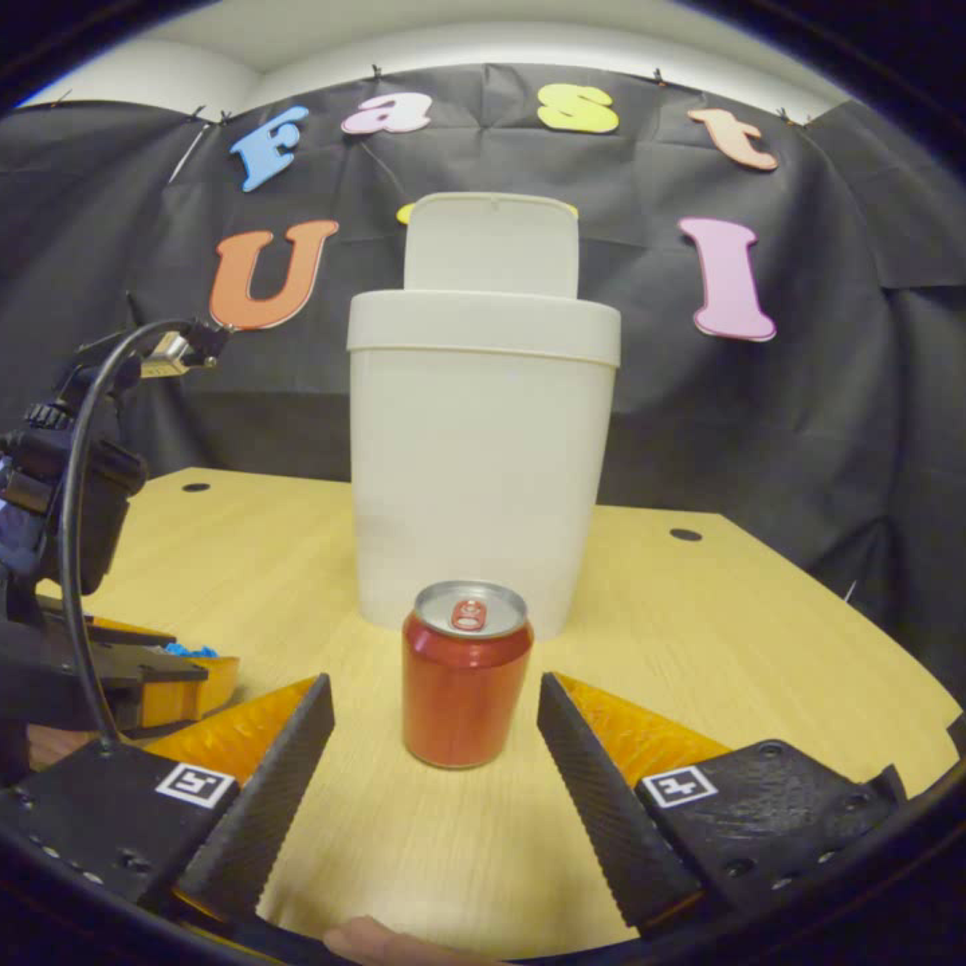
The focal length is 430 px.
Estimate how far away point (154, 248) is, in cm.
74.4
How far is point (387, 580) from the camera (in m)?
0.342
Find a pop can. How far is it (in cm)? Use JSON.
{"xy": [466, 671], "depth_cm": 17.4}
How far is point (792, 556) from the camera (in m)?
0.678
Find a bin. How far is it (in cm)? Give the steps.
Position in the image: (480, 458)
Edges: (351, 403), (608, 421)
Apparent size = √((608 − 351)² + (421 − 403)²) = 258 px
Real size ≈ 18.4 cm
Distance from the camera = focal length × real size ÷ apparent size = 430 × 18.4 ÷ 258 = 30.7 cm
